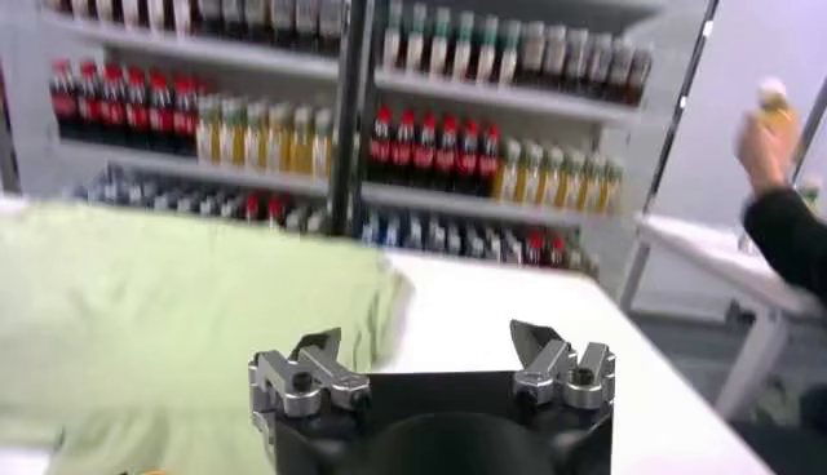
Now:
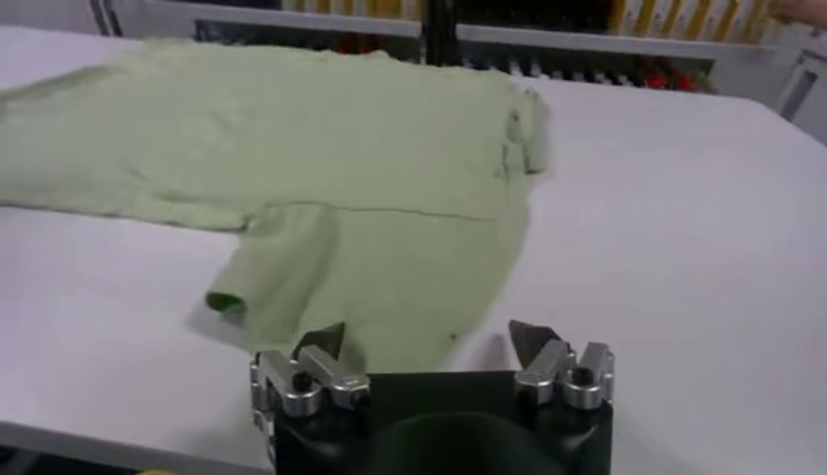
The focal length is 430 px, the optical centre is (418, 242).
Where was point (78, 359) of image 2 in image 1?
out of view
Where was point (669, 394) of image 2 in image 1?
out of view
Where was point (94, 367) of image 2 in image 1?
out of view
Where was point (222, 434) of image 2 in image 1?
out of view
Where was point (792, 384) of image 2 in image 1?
out of view
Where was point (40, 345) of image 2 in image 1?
out of view
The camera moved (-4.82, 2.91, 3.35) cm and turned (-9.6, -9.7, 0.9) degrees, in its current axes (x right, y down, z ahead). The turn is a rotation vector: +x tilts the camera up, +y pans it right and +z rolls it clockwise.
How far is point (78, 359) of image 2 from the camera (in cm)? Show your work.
Same point in image 1: out of view, so can't triangulate
Depth ≈ 22.7 cm
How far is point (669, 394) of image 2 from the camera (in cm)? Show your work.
Same point in image 1: out of view, so can't triangulate
Depth ≈ 22.2 cm
